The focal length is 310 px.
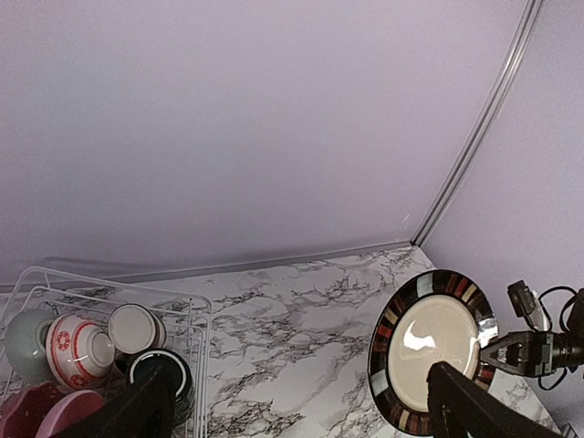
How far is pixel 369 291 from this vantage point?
0.687m

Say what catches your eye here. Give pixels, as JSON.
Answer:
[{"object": "pale green bowl", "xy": [24, 343]}]

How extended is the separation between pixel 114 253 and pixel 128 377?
27.5 centimetres

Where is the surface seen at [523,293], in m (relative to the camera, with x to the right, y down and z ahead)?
(0.333, 0.100, 0.363)

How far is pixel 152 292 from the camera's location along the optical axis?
0.523 meters

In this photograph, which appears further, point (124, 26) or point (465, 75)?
point (465, 75)

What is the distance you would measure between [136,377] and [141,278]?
0.275m

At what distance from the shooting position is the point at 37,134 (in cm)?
31.3

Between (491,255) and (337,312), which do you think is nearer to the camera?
(337,312)

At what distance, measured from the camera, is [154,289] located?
528 millimetres

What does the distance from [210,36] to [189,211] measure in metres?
0.293

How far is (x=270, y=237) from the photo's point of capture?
647mm

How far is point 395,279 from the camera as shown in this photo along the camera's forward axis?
742 mm

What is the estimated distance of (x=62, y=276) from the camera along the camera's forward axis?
460mm

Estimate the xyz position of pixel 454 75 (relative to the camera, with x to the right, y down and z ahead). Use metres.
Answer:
(0.345, -0.329, 0.560)

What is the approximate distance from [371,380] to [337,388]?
19.7 centimetres

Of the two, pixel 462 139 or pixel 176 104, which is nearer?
pixel 176 104

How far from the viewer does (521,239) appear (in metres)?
0.635
